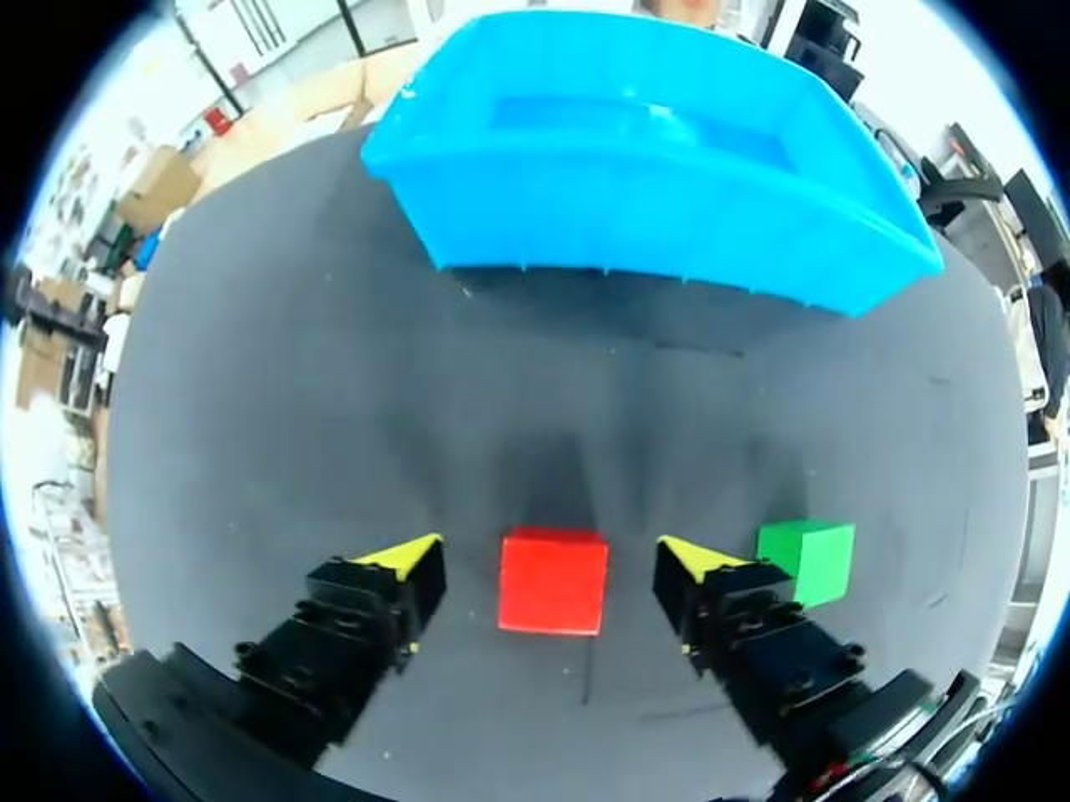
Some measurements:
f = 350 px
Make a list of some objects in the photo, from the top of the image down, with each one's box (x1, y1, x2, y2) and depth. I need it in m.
1. green cube: [757, 520, 854, 608]; 0.089 m
2. red cube: [498, 526, 609, 637]; 0.091 m

